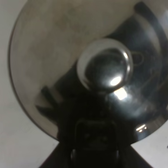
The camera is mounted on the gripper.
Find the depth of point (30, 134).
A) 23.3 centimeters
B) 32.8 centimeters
A)
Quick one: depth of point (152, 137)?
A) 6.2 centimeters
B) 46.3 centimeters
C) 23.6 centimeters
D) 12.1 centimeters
C)
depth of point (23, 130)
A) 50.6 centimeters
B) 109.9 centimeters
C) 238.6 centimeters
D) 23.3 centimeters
D)
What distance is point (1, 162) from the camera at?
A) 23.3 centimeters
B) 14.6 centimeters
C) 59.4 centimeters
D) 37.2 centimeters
A)
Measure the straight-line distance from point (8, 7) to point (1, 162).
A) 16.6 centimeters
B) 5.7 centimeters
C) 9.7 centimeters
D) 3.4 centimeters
A)
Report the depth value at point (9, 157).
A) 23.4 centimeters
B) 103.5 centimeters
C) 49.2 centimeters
A)
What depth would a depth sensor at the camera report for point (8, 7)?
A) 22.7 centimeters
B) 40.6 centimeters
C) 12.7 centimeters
A)
